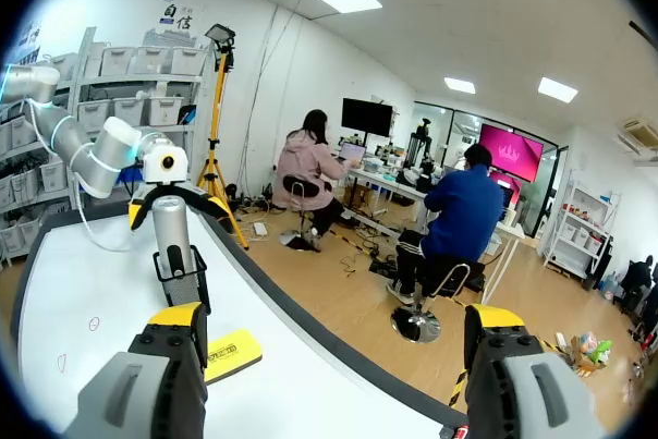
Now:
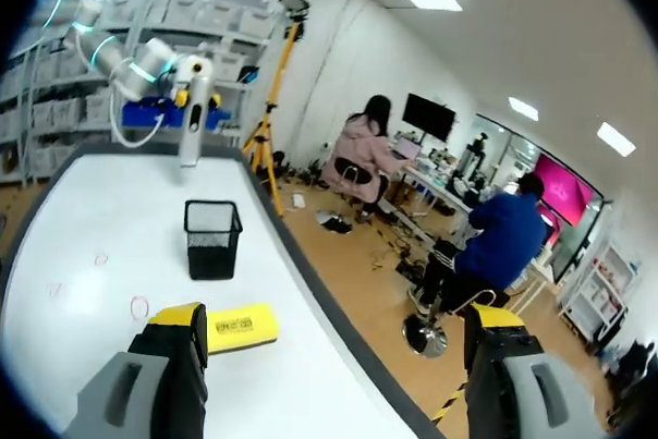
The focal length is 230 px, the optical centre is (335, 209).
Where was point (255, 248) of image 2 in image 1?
[225, 283]
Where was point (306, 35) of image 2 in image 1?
[236, 64]
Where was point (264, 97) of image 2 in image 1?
[206, 134]
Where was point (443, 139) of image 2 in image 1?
[386, 135]
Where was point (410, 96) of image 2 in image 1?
[345, 101]
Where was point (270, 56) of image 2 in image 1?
[205, 91]
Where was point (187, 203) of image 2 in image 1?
[155, 255]
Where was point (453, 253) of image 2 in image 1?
[418, 239]
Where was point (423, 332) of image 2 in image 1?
[412, 321]
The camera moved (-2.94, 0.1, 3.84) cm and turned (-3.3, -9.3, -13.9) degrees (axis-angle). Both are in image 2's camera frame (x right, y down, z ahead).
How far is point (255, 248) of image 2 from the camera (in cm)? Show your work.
Match in image 1: (225, 283)
Lens distortion: too large to triangulate
Estimated depth ~ 39.6 cm
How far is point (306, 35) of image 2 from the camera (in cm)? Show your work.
Match in image 1: (236, 64)
Lens distortion: too large to triangulate
Estimated depth ~ 205.6 cm
